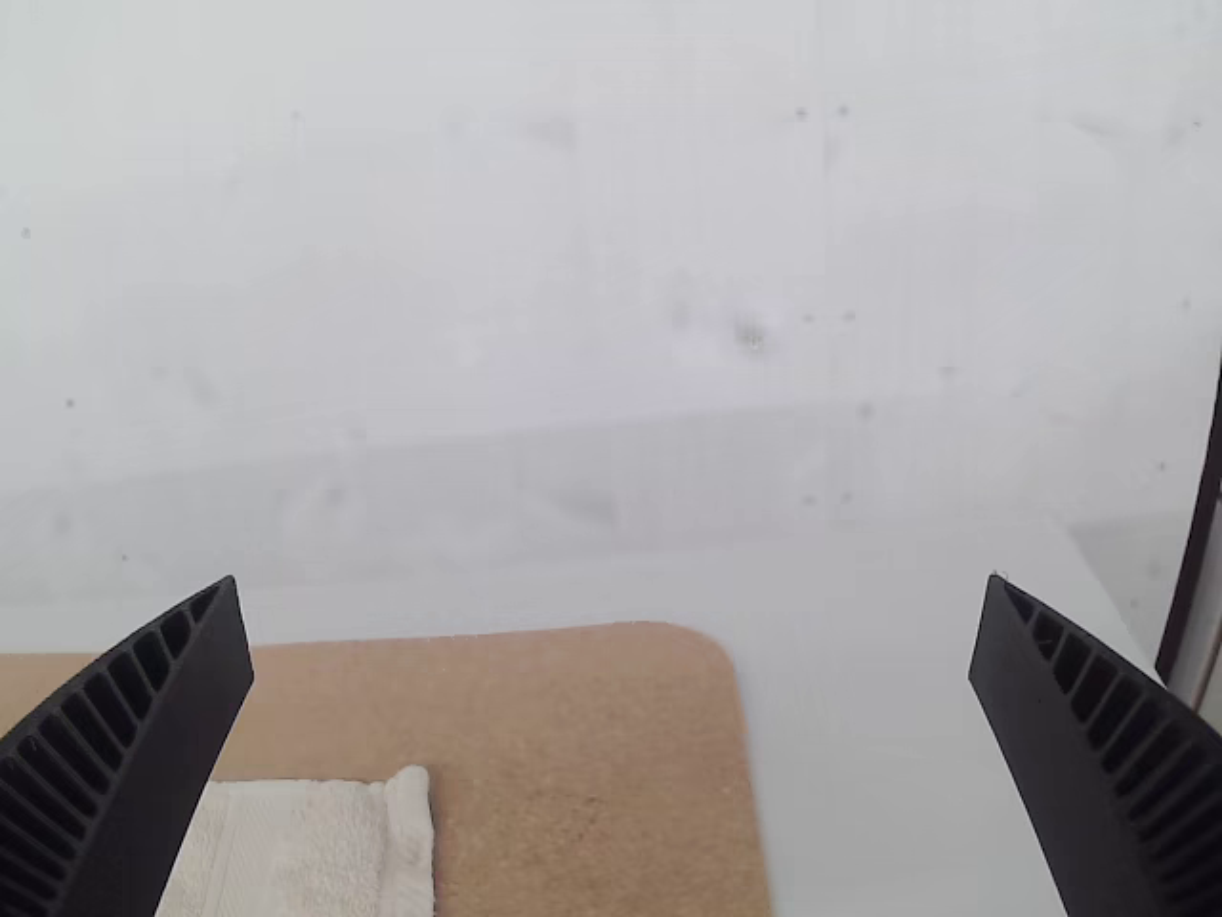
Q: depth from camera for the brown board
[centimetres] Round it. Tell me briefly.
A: The brown board sits 38 cm from the camera.
